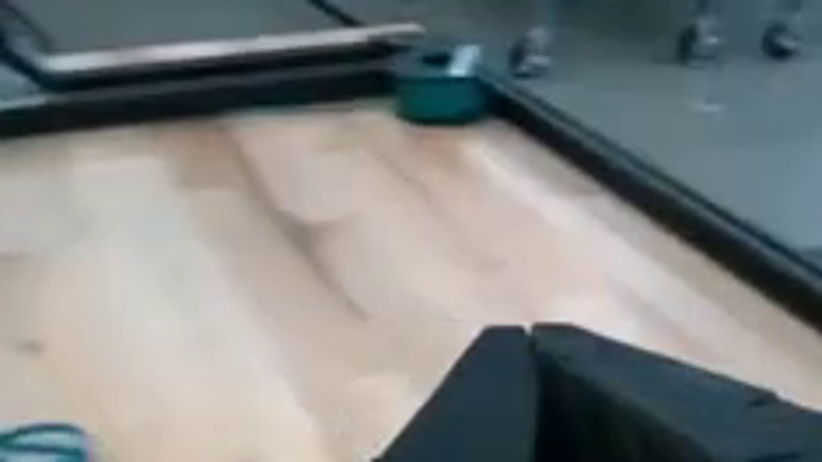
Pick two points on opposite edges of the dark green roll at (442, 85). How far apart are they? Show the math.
True size ≈ 5.7 cm
Opposite edges: (397, 85), (484, 85)
Size in pixels = 484 - 397 = 87 px
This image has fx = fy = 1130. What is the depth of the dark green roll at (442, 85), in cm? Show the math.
Distance from the camera = focal length · true size / size in pixels = 1130 · 5.7 / 87 = 74.0 cm
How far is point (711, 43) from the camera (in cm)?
341.3
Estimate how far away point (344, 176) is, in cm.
65.7
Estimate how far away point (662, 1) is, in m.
3.99
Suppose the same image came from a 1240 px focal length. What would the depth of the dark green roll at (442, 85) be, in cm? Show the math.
Distance from the camera = focal length · true size / size in pixels = 1240 · 5.7 / 87 = 81.2 cm
